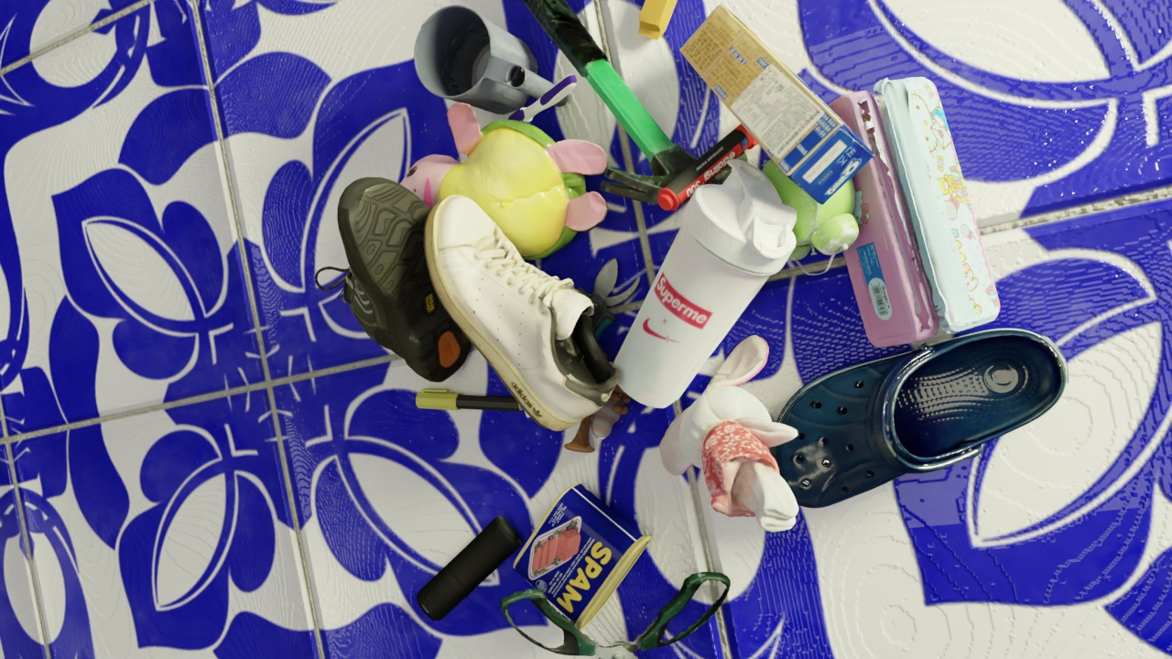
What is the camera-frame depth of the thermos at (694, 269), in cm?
72.9
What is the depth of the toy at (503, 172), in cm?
82.7
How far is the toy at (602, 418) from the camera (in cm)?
82.5
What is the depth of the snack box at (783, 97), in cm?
68.9
